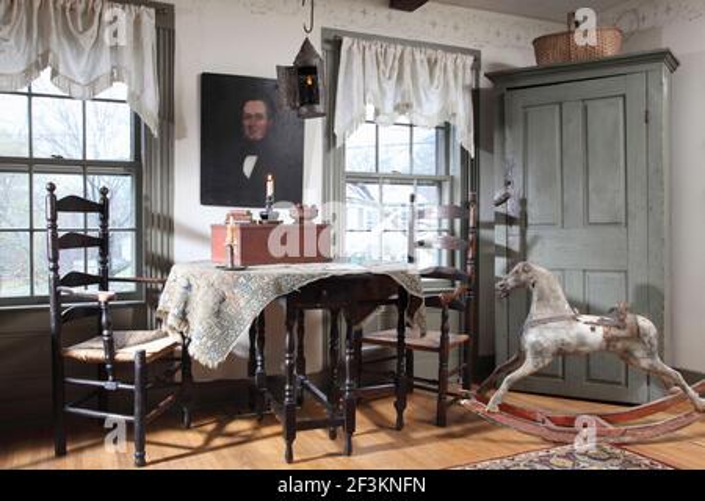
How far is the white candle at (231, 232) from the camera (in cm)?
291.2
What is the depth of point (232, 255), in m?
2.831
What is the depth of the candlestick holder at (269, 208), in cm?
313.5
